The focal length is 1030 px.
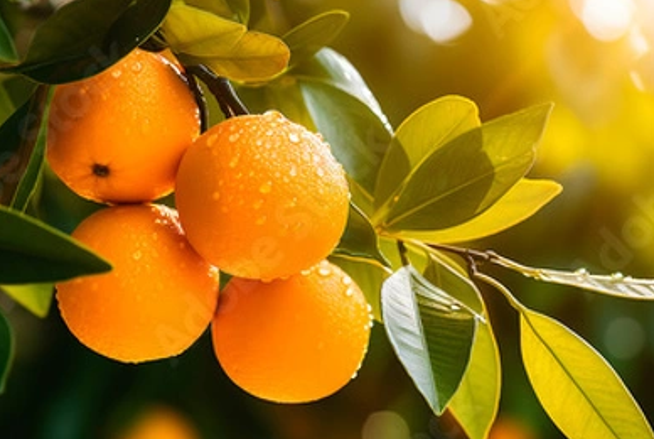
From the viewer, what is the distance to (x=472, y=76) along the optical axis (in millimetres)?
1462

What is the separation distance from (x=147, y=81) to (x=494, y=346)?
0.26 metres

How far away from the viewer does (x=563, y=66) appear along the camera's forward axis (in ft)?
4.33

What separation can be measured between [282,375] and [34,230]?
0.65 ft

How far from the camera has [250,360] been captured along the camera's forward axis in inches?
23.4

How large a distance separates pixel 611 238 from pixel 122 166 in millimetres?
1106

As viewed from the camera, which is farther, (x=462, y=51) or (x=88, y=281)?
(x=462, y=51)

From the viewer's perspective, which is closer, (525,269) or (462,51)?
(525,269)

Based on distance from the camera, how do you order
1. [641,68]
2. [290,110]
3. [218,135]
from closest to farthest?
[218,135] → [290,110] → [641,68]

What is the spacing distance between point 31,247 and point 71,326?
6.3 inches

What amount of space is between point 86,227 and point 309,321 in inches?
5.5

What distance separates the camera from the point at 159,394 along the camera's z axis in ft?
4.86

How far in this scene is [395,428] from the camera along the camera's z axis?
1.68 metres

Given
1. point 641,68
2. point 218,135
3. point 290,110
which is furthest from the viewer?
point 641,68

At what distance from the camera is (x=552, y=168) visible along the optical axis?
1.50 meters

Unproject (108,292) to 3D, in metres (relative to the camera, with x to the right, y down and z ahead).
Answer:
(-0.12, 0.04, 0.57)

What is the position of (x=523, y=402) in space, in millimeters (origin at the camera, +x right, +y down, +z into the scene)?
(284, 265, 1493)

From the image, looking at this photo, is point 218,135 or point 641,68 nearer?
point 218,135

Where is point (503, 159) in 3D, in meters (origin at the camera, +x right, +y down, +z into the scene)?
(0.10, -0.03, 0.60)

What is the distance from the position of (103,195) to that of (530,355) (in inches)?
10.7

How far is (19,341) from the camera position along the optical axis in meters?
1.53

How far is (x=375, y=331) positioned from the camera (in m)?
1.36

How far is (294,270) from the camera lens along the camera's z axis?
56 centimetres
